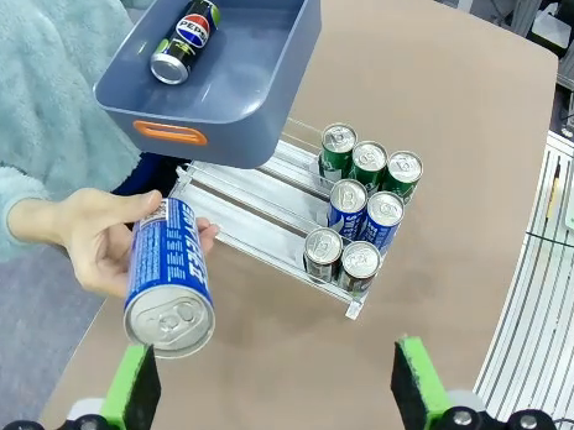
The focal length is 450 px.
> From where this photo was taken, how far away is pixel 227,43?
57.7 centimetres
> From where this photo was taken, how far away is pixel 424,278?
69.3 centimetres
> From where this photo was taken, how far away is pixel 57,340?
154.1 centimetres
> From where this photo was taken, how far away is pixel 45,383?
147.2 centimetres
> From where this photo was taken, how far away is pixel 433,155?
77.9 centimetres
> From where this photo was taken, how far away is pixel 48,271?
165.8 centimetres
